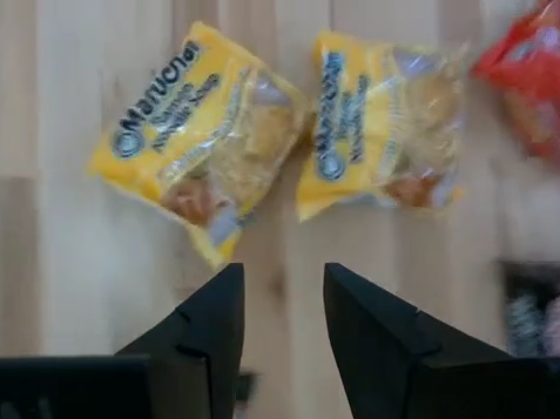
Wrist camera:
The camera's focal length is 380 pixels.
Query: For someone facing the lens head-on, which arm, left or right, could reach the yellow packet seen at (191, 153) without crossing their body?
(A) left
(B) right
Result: (B)
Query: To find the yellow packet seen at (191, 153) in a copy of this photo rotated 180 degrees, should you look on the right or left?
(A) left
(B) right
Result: (B)
